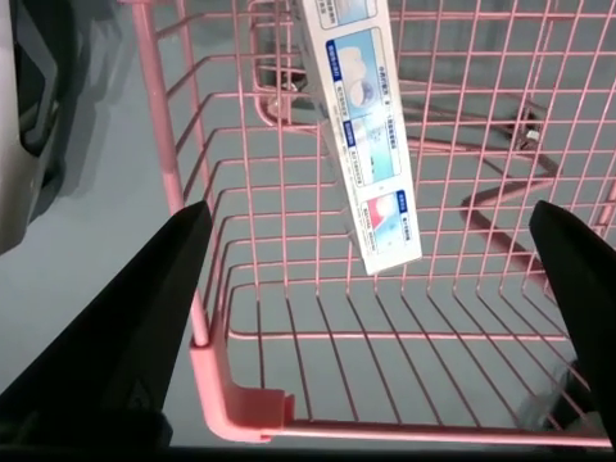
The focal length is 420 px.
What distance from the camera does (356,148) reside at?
9.13 inches

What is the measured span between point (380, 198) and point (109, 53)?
81.8 centimetres

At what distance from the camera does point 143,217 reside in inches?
40.49

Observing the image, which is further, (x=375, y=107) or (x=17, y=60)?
(x=17, y=60)

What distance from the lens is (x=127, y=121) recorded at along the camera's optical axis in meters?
0.921

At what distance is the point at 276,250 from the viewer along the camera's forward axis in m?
0.971

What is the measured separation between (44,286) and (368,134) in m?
1.174

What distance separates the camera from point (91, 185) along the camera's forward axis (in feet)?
3.266

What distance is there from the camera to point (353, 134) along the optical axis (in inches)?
8.98

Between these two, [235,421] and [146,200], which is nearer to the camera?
[235,421]

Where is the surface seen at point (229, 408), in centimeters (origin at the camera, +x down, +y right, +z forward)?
(10.3, -4.5, 24.3)

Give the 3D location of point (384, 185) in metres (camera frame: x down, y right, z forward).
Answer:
(-0.026, 0.045, 0.247)

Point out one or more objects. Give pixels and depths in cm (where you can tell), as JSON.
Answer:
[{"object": "pink wire cart", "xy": [248, 410]}, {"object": "long white box", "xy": [363, 128], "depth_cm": 22.8}]

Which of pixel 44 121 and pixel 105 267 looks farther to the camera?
pixel 105 267

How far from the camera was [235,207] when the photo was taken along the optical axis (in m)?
0.941

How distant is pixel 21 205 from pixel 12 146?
0.136 metres

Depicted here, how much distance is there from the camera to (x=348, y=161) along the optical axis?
0.770 ft

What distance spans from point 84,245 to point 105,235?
0.067 metres
